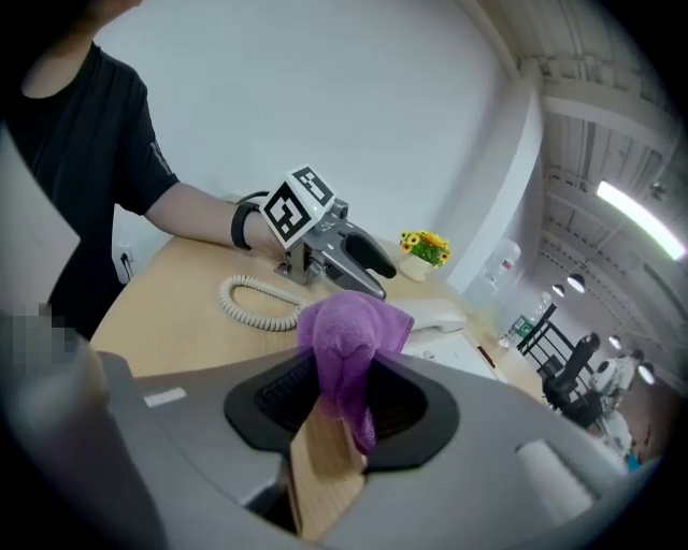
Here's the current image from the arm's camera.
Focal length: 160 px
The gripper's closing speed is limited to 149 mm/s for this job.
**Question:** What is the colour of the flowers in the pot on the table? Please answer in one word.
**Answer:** Yellow

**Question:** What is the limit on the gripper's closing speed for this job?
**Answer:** 149 mm/s

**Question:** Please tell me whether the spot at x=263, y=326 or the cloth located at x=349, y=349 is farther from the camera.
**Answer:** The spot at x=263, y=326 is farther.

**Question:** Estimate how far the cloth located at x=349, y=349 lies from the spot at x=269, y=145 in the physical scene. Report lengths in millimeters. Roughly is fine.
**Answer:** roughly 767 millimeters

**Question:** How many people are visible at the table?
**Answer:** One person

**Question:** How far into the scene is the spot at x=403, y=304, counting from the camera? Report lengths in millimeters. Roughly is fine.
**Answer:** Depth: 186 millimeters.

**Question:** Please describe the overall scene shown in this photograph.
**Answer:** A wide-angle view shows a gripper holding a cloth above a light wooden table, on which there are a corded telephone and a potted plant with flowers. A person in a dark short-sleeved shirt sits or stands on the left, with a hand at a second gripper bearing black-and-white markers. A plain wall is behind the table, and a room with a high ceiling and lights extends to the right.

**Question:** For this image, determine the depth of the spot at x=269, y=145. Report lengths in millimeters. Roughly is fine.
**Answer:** About 522 millimeters.

